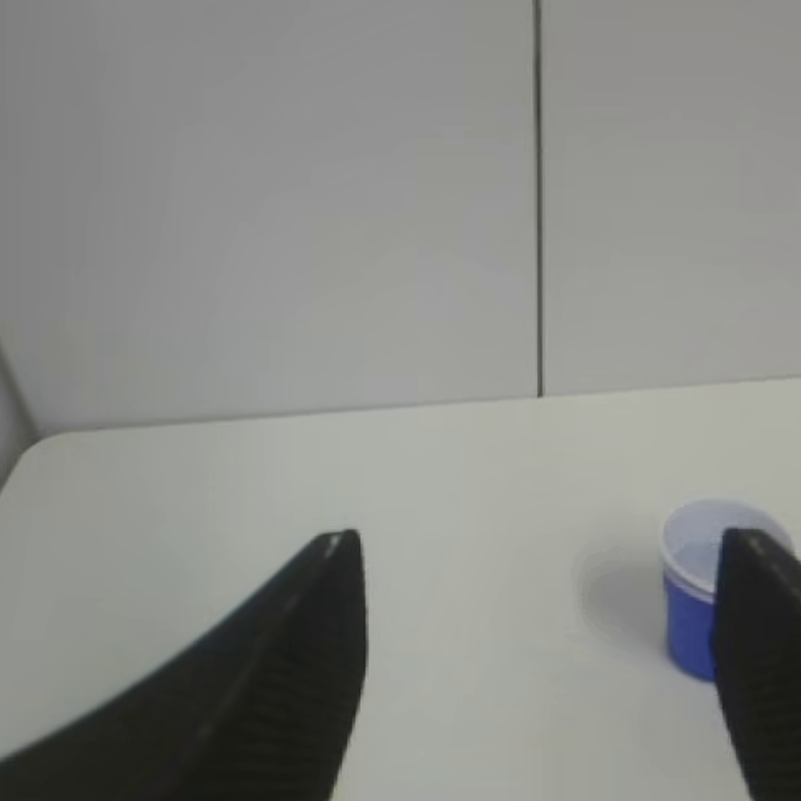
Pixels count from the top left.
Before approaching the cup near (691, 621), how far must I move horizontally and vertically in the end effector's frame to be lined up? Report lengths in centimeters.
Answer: 8.2 cm right; 19.7 cm down
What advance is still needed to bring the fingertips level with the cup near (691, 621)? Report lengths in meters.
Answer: 0.247 m
